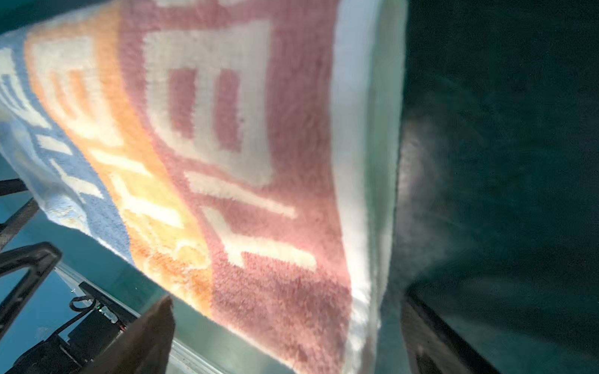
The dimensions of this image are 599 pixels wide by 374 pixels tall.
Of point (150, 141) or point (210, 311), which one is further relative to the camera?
point (210, 311)

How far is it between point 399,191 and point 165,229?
10.4 cm

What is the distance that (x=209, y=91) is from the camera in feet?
0.21

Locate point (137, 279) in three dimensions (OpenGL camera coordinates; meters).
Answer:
(-0.179, -0.095, -0.271)

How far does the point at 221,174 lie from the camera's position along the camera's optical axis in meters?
0.08

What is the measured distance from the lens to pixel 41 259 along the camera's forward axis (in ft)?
0.49

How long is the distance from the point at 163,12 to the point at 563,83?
0.09m

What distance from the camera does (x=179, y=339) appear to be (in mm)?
338

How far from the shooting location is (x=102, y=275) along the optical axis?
1.148 feet

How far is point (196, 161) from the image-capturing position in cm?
8.0

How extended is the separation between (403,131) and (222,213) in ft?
0.21

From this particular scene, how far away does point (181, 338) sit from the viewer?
1.077 ft

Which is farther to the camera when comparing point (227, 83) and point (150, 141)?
point (150, 141)

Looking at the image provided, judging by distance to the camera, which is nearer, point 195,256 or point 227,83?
point 227,83

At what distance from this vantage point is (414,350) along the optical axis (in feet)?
0.30

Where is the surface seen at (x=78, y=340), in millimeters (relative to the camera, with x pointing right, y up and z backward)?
(-362, -235, -400)

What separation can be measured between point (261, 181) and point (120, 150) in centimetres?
6.6
